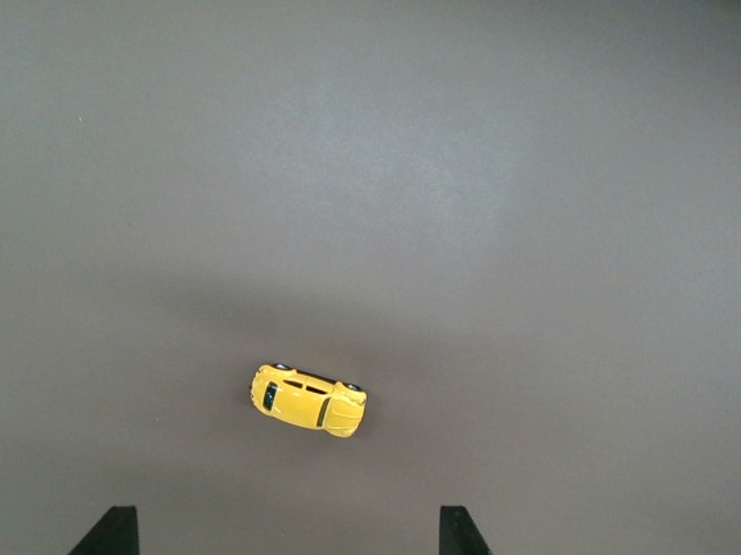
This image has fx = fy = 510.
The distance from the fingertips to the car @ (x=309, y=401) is 28.7 cm.
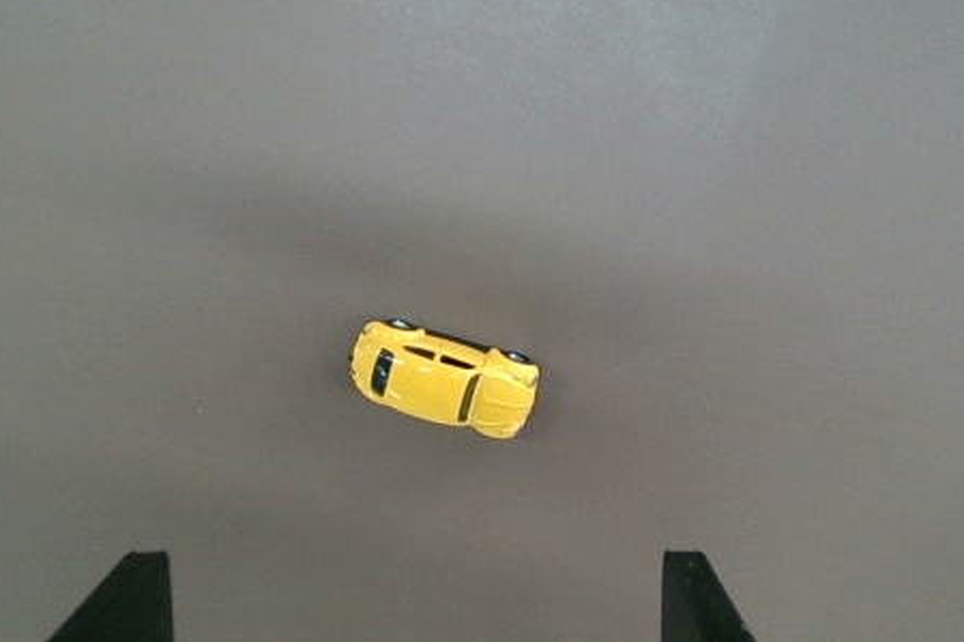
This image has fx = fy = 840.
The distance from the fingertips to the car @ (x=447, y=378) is 28.8 cm.
